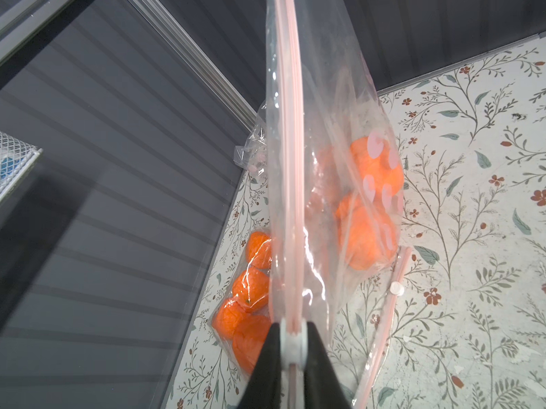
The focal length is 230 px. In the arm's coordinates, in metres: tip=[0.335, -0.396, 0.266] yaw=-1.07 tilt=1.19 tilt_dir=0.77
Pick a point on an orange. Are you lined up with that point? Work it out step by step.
Orange: at (251, 331)
Where the gripper would land if it went straight down: (415, 365)
Error right in the image: about -0.194 m
Error up in the image: about 0.042 m
Image right, in the arm's axes = (cos(yaw), sin(yaw)) = (cos(-1.07), sin(-1.07)) = (0.480, -0.877)
Image up, in the arm's axes = (-sin(yaw), cos(yaw)) = (0.877, 0.480)
Move = error right * image right + error up * image up = -0.194 * (0.480, -0.877) + 0.042 * (0.877, 0.480) = (-0.056, 0.190) m
Target = tip + move = (0.335, -0.396) + (-0.056, 0.190) = (0.279, -0.206) m
Distance to move = sqrt((-0.056)^2 + 0.190^2) = 0.198 m
Lined up (within 0.02 m)? 0.198 >= 0.02, so no
